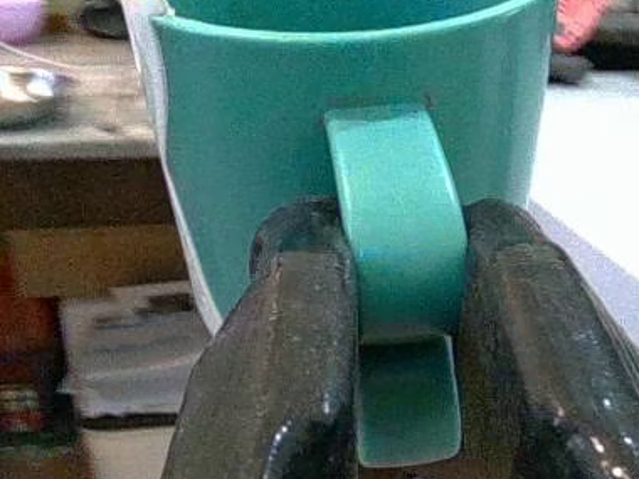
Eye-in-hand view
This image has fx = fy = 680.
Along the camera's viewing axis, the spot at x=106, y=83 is 79.8 centimeters out.
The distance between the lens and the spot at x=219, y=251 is 12.4 centimeters.
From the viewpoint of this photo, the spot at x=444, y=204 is 8.2 centimeters away.
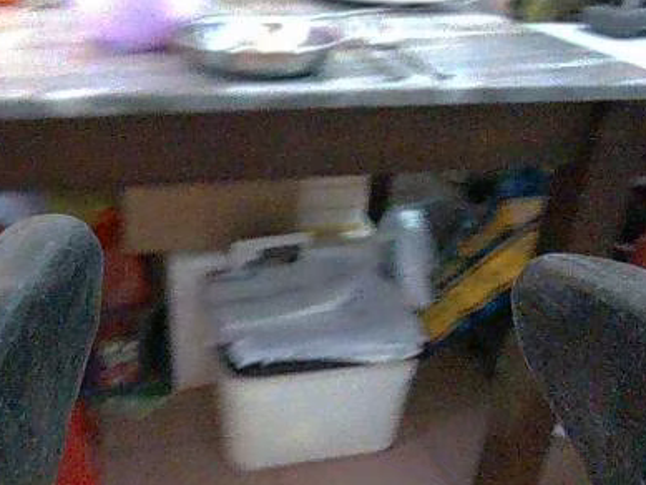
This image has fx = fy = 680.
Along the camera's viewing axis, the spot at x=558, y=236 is 78.5 centimeters out.
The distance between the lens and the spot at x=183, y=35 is 63.8 centimeters.
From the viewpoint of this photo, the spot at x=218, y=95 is 55.6 centimeters away.
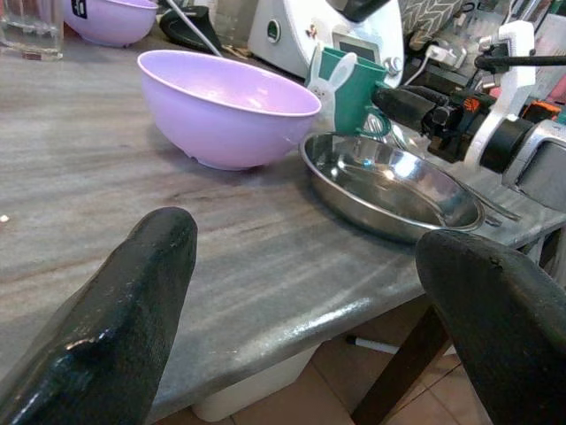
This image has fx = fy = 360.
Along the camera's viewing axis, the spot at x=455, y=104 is 30.2 centimeters out.
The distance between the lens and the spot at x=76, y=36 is 50.9 centimeters.
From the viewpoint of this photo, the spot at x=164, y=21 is 61.8 centimeters away.
